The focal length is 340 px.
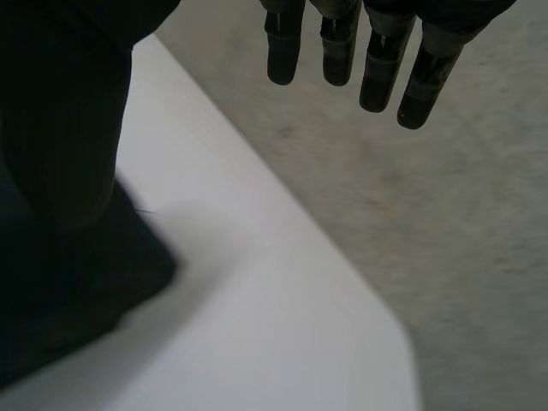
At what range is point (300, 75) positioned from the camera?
0.59 meters

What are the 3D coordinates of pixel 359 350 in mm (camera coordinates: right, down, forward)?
(116, 195, 443)

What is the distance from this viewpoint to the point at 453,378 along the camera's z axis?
25.42 inches

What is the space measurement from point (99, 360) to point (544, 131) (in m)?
0.63

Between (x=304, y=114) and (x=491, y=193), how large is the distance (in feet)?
1.11

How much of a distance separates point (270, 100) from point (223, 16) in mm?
171

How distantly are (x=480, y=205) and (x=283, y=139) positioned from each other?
353mm

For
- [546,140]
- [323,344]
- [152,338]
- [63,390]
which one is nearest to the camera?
[63,390]

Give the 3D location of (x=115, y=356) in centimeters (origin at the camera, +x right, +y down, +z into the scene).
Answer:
(-9.4, 9.3, 20.3)

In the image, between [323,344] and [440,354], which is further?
[440,354]

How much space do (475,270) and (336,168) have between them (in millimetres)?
300

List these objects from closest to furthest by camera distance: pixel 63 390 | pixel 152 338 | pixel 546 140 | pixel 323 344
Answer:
pixel 63 390
pixel 152 338
pixel 323 344
pixel 546 140

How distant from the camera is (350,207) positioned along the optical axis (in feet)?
2.04

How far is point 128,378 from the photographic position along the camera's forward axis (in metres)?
0.20

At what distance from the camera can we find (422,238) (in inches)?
23.53

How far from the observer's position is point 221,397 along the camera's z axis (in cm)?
23.7

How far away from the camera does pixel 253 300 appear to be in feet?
1.10

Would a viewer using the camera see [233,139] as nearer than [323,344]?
No

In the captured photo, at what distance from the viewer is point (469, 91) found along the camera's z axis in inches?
20.56

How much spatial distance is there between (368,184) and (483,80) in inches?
9.23

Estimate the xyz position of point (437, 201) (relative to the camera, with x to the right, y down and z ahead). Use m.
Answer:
(0.284, -0.002, 0.575)

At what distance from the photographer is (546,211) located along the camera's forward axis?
0.53 m

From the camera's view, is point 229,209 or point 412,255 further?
point 412,255
